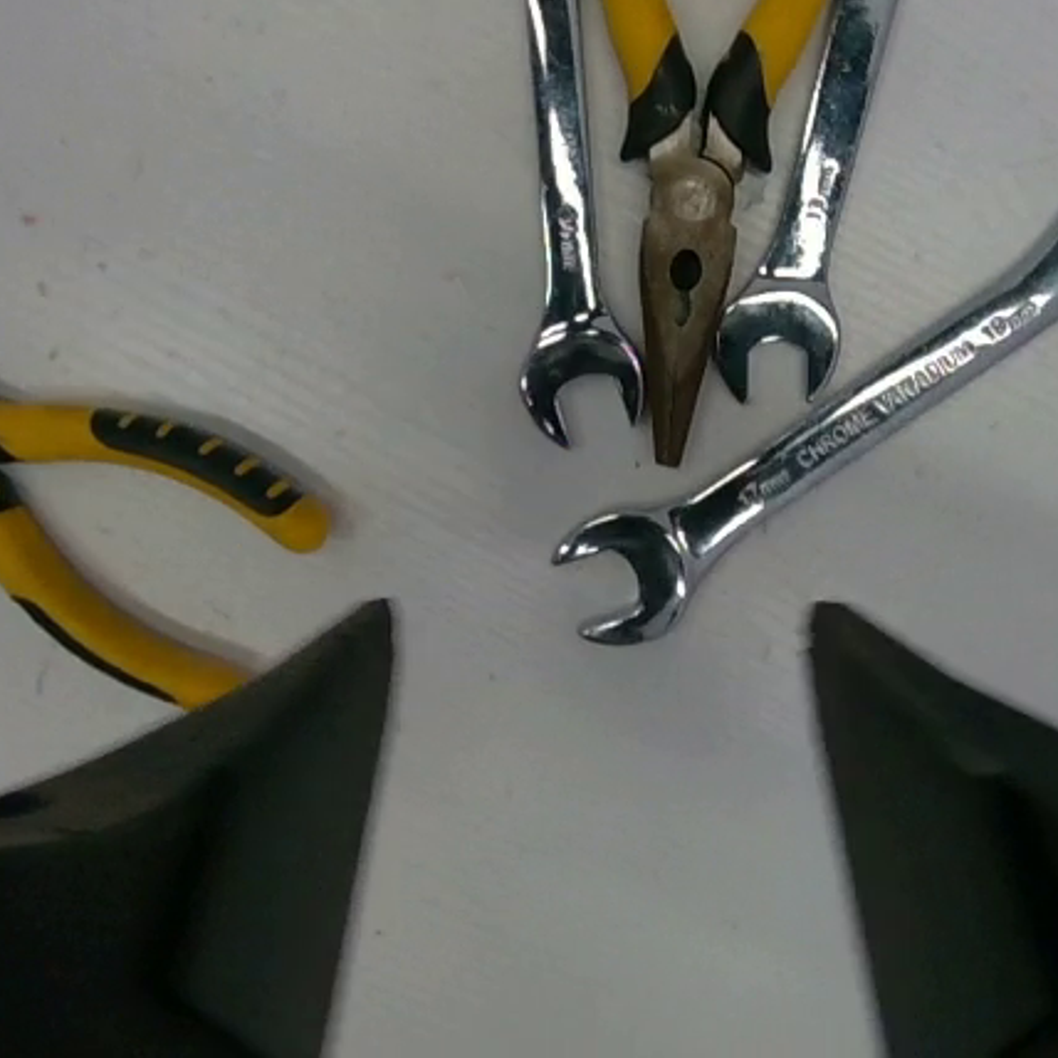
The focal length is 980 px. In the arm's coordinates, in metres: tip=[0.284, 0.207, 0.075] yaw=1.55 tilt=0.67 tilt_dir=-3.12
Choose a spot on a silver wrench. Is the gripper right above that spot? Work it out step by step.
Silver wrench: at (782, 305)
Spot straight below the gripper: (613, 505)
Offset right in the picture ≈ 0.039 m
Offset up in the picture ≈ 0.047 m
Picture right, in the arm's axes = (cos(yaw), sin(yaw)) = (cos(1.55), sin(1.55)) = (0.021, 1.000)
Picture up, in the arm's axes = (-sin(yaw), cos(yaw)) = (-1.000, 0.021)
Move = offset right × picture right + offset up × picture up = 0.039 × (0.021, 1.000) + 0.047 × (-1.000, 0.021) = (-0.046, 0.040) m
Target = tip + move = (0.284, 0.207) + (-0.046, 0.040) = (0.238, 0.247) m
Length of the move = √((-0.046)² + 0.040²) = 0.061 m
Lined up (within 0.02 m)? 0.061 ≥ 0.02, so no
